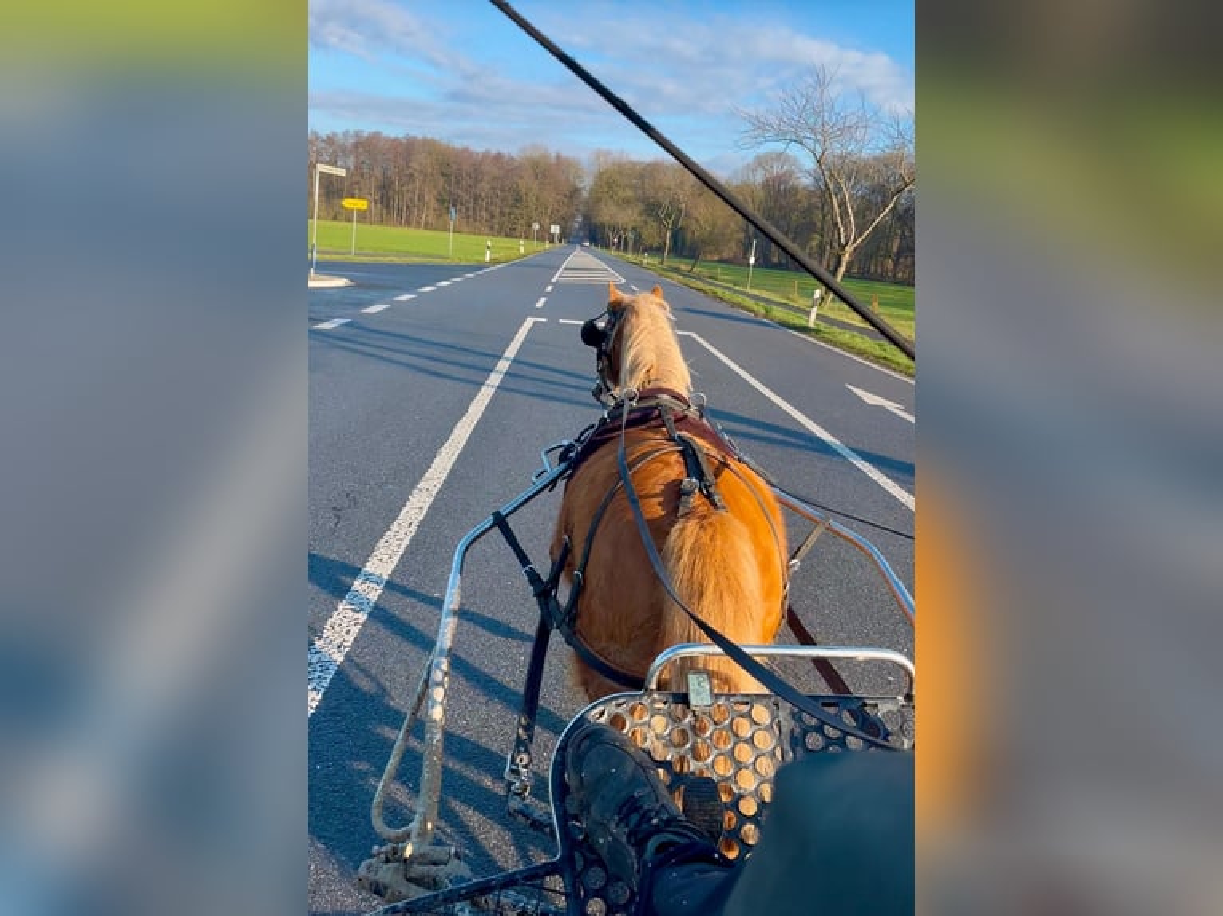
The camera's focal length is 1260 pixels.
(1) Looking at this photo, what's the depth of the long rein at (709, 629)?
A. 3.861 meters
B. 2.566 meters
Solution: B. 2.566 meters
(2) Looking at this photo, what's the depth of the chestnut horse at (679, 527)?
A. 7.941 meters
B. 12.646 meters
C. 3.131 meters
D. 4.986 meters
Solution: C. 3.131 meters
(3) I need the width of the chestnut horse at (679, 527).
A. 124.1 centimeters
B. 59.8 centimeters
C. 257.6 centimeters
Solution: B. 59.8 centimeters
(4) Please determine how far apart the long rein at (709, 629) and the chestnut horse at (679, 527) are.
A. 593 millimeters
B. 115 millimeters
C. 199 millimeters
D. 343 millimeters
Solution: A. 593 millimeters
